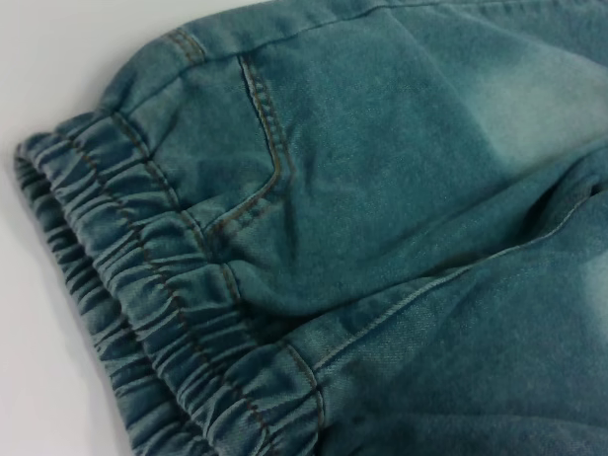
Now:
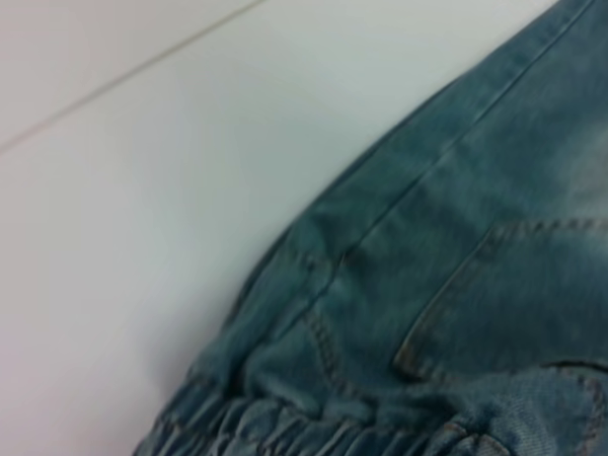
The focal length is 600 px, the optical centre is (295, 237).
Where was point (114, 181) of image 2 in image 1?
out of view
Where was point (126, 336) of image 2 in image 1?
[16, 22]
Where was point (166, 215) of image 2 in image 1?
out of view
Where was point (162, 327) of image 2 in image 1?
[60, 33]
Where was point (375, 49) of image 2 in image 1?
out of view
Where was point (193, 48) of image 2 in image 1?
out of view
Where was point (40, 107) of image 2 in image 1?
out of view
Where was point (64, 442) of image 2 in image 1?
out of view
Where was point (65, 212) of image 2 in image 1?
out of view
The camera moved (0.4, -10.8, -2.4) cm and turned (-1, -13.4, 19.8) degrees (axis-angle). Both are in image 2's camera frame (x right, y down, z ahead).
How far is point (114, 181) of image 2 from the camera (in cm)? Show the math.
Match in image 1: out of view, so can't triangulate
Depth ≈ 33.8 cm
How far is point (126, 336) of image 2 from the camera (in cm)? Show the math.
Match in image 1: (16, 22)
Lens distortion: small
Without the rotation = (16, 22) rotated by (1, 13.4, -19.8) degrees = (117, 105)
Parallax in y = 105 - 336 = -231 px
Pixels from centre = 105 - 237 = -132 px
Depth = (focal length * move down - pixels from centre * move ahead) / parallax = (600 * (-10.8) - (-132) * (-2.4)) / (-231) = (-6480 - 316.8) / (-231) = -6796.8 / (-231) = 29.4 cm
